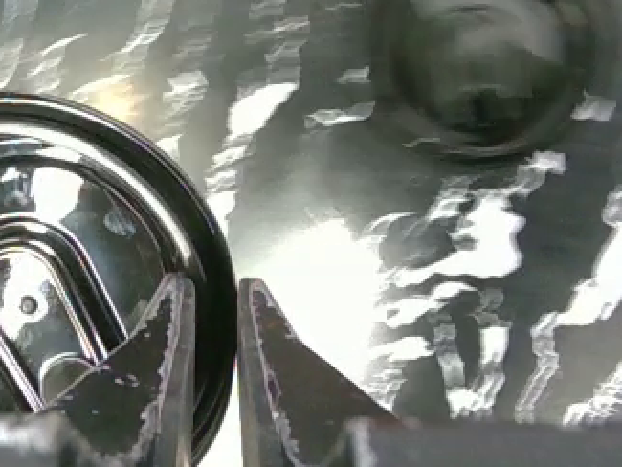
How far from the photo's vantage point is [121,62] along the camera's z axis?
0.372 m

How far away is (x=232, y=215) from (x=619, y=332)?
0.612ft

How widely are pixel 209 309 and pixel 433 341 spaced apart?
248mm

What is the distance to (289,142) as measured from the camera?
0.366m

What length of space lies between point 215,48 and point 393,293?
0.148m

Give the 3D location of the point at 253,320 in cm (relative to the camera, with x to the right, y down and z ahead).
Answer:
(-0.9, 1.3, 11.3)

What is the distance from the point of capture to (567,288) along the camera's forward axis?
35.9 centimetres

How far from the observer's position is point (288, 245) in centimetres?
37.3

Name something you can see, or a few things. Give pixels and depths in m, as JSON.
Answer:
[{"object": "blurred lidless cup", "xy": [477, 69], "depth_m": 0.277}]

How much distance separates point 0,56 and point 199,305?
0.995 feet

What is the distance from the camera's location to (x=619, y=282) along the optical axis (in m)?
0.356

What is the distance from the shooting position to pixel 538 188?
0.355m

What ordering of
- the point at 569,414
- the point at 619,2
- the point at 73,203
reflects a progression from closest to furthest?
the point at 73,203 → the point at 619,2 → the point at 569,414

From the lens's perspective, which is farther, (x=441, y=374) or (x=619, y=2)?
(x=441, y=374)

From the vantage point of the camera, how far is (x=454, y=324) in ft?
1.206

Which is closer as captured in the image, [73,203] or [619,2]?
[73,203]

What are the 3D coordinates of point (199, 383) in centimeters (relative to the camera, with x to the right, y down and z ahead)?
(-2.1, 2.8, 13.9)

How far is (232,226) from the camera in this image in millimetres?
375
